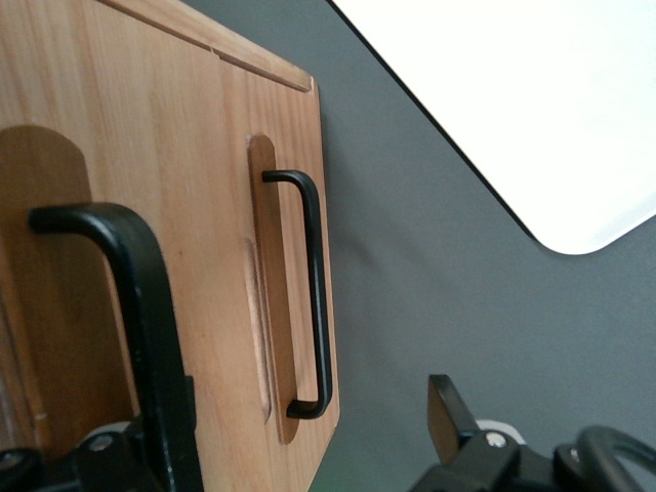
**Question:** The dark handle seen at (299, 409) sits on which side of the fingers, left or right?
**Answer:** The answer is left.

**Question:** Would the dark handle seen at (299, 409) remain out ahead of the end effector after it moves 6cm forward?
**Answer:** yes

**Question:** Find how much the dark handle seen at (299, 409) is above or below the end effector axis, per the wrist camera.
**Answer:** 7.4cm down in the wrist view.

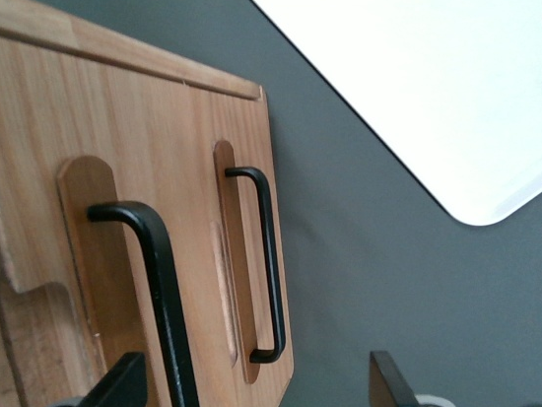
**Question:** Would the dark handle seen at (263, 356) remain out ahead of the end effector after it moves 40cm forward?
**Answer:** no

